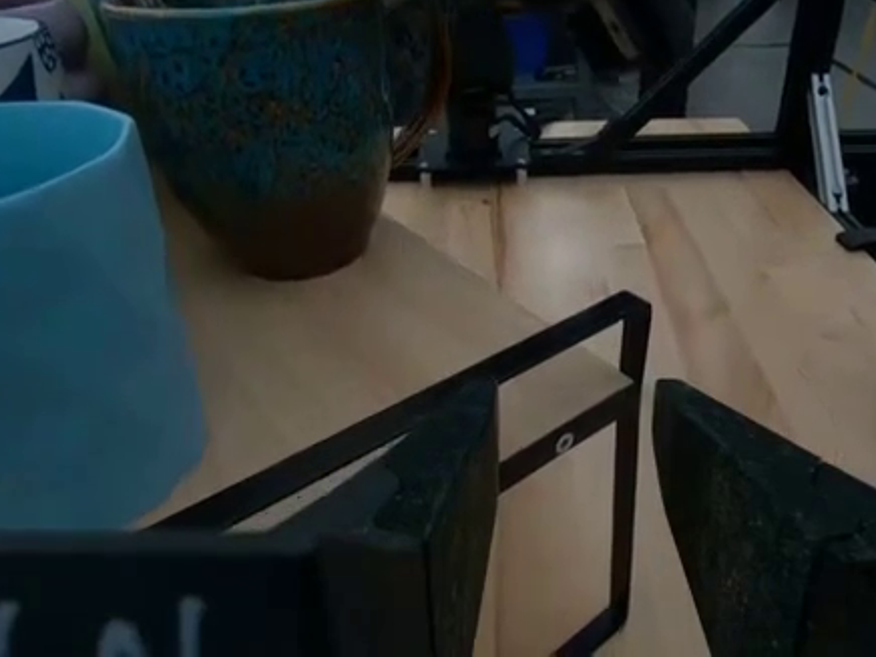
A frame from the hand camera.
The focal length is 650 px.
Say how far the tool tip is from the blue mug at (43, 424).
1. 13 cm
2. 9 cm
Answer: 1. 13 cm
